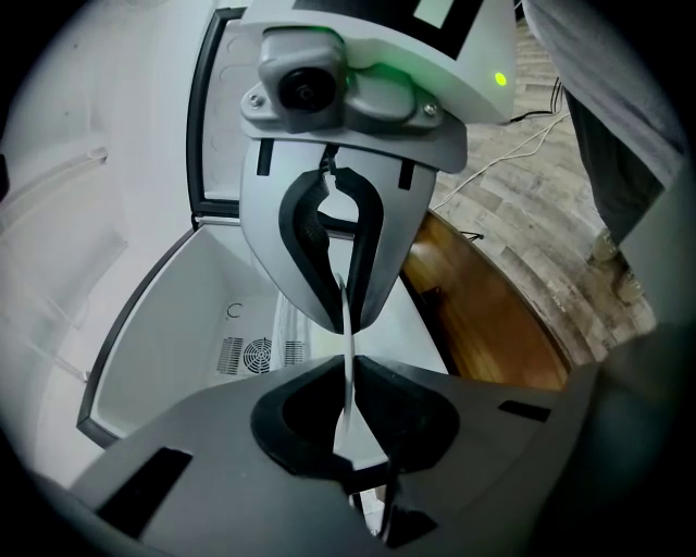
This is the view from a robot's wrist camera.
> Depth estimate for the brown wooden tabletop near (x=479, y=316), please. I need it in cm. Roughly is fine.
21 cm, roughly.
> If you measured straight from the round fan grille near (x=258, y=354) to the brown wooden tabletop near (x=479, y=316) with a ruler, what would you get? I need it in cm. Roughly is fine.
They're about 45 cm apart.
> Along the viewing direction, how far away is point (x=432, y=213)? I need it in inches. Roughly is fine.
Depth: 12 in.
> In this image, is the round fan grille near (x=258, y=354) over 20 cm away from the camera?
yes
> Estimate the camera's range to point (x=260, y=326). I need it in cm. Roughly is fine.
The depth is 39 cm.
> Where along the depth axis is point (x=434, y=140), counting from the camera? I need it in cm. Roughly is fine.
7 cm, roughly.
